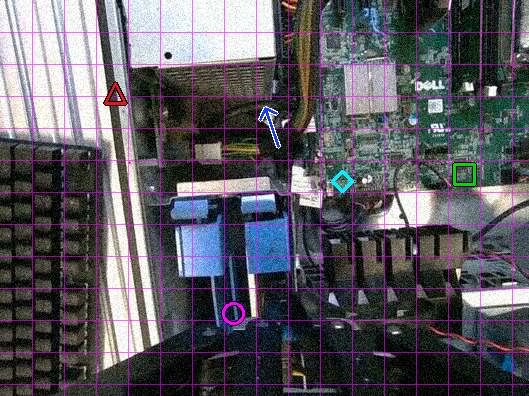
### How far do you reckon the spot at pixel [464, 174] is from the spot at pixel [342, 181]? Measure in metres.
0.113 metres

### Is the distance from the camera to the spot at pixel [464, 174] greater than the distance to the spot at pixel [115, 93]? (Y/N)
Y

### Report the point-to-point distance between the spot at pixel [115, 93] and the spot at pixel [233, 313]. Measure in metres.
0.142 metres

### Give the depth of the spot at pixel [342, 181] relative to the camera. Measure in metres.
0.294 metres

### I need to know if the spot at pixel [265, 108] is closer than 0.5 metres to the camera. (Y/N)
Y

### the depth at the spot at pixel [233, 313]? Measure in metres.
0.205 metres

